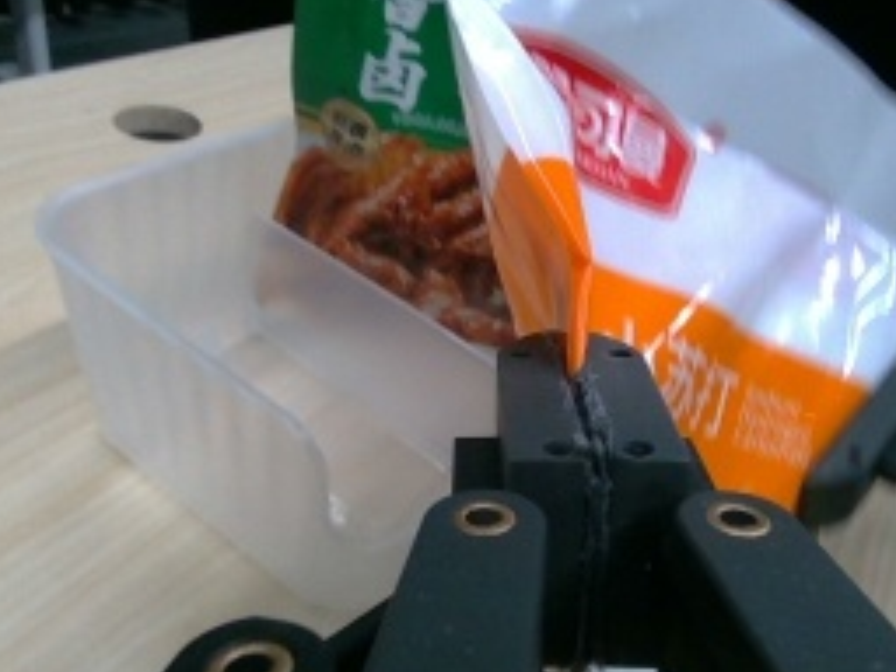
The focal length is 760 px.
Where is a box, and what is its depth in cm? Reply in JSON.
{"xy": [225, 313], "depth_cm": 31.7}
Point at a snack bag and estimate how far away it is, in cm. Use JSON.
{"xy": [729, 225], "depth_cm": 16.4}
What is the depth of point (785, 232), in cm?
17.0
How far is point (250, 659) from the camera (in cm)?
5.9
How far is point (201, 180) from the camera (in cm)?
27.3
